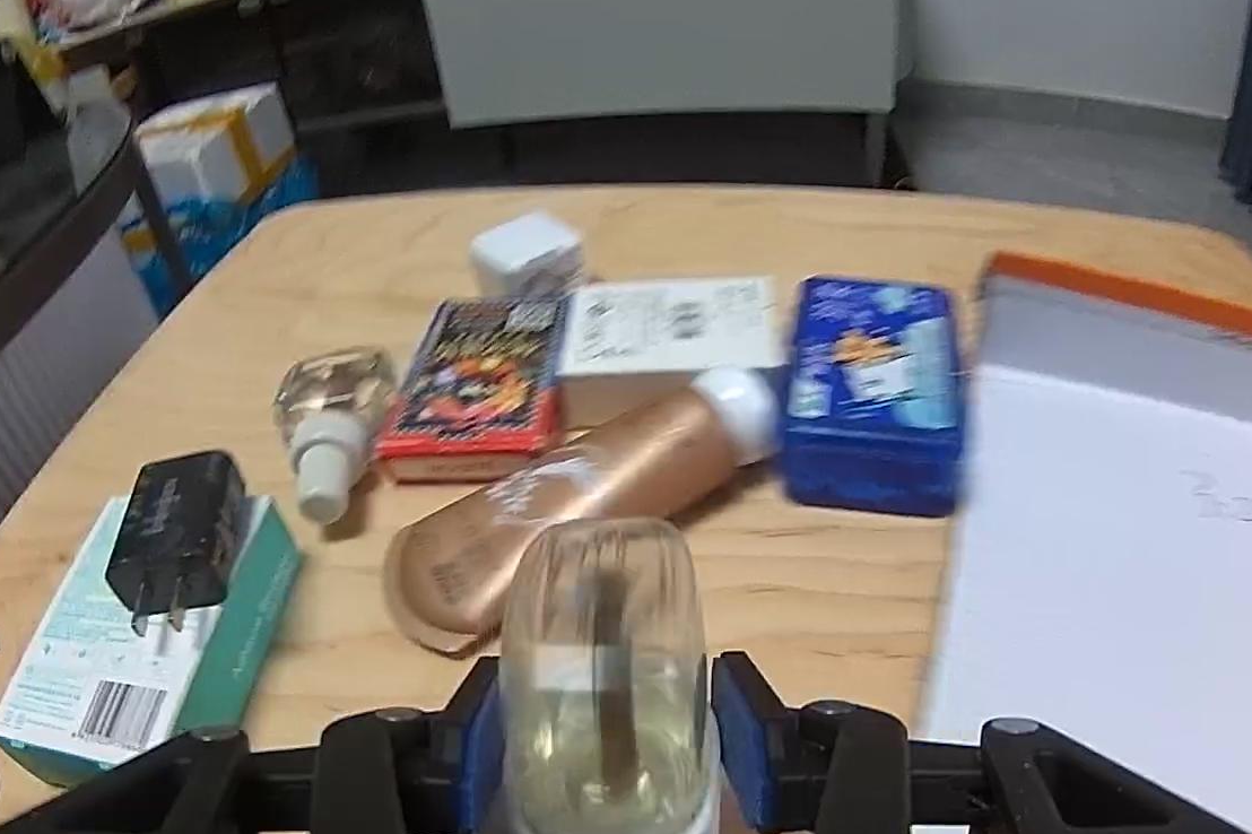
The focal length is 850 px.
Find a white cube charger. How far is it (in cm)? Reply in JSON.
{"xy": [529, 253], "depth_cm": 34.8}
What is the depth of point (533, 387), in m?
0.29
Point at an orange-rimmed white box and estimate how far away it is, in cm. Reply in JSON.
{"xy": [1224, 587], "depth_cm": 21.3}
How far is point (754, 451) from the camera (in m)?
0.26
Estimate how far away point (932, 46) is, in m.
1.34
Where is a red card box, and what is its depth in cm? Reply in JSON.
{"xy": [484, 389], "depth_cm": 29.5}
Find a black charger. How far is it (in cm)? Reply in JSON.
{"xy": [179, 530], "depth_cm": 21.4}
